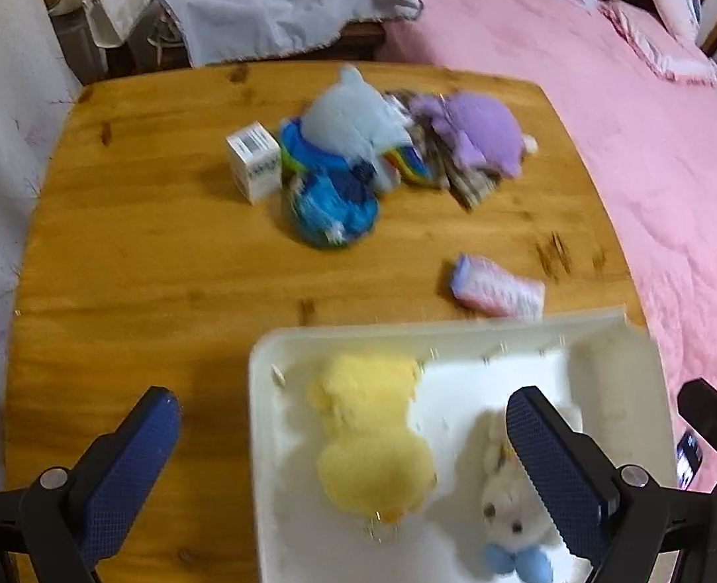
> At what distance from the camera does the white bin at pixel x=271, y=429 appear? Answer in a sentence.
From the viewpoint of this photo, the white bin at pixel x=271, y=429 is 26.7 cm away.
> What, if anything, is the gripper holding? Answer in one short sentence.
The gripper is open and doesn't appear to be holding anything.
> Looking at this photo, what's the depth of the purple plush at pixel x=480, y=131? Answer in a sentence.
The purple plush at pixel x=480, y=131 is at a depth of 34.2 cm.
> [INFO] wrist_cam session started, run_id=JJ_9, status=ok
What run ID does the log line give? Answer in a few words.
The run ID is JJ_9
> The blue bow at pixel x=533, y=567 and the spot at x=588, y=34: which one is nearer to the camera? Answer in a sentence.
Between the blue bow at pixel x=533, y=567 and the spot at x=588, y=34, the one closer to the camera is the blue bow at pixel x=533, y=567.
> What depth would a depth sensor at the camera report for the small white box at pixel x=255, y=158? Answer in a sentence.
The depth of the small white box at pixel x=255, y=158 is 30.0 cm.
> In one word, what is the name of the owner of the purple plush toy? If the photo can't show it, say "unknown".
Unknown
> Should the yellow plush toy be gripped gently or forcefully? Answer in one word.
Gently
